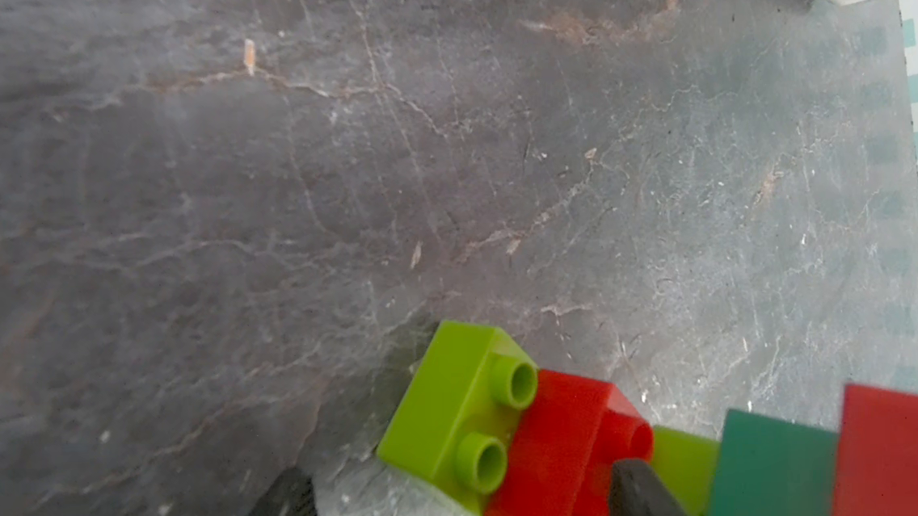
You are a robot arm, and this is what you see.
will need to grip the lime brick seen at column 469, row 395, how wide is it 0.024 m
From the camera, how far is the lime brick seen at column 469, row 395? 0.110 m
